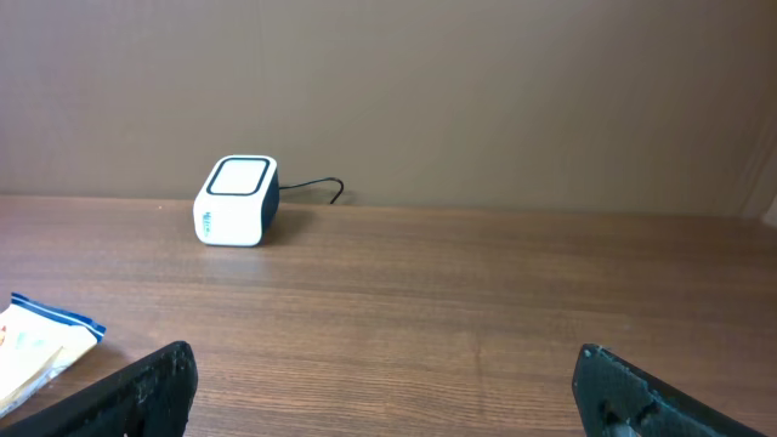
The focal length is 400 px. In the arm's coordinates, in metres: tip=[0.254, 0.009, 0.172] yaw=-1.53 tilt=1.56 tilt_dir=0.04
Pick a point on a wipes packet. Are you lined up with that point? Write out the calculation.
Wipes packet: pixel (50, 335)
Spot straight below the gripper: below the picture
Gap right in the picture: about -0.268 m
Gap up in the picture: about 0.168 m
Picture right, in the arm's axes = (cos(yaw), sin(yaw)) = (cos(-1.53), sin(-1.53)) = (0.041, -0.999)
Picture up, in the arm's axes = (-sin(yaw), cos(yaw)) = (0.999, 0.041)
Move = gap right * picture right + gap up * picture up = -0.268 * (0.041, -0.999) + 0.168 * (0.999, 0.041) = (0.157, 0.275) m
Goal = tip + move = (0.254, 0.009) + (0.157, 0.275) = (0.411, 0.284) m
Distance to move = sqrt(0.157^2 + 0.275^2) = 0.317 m
Lined up (within 0.02 m)? 0.317 >= 0.02, so no
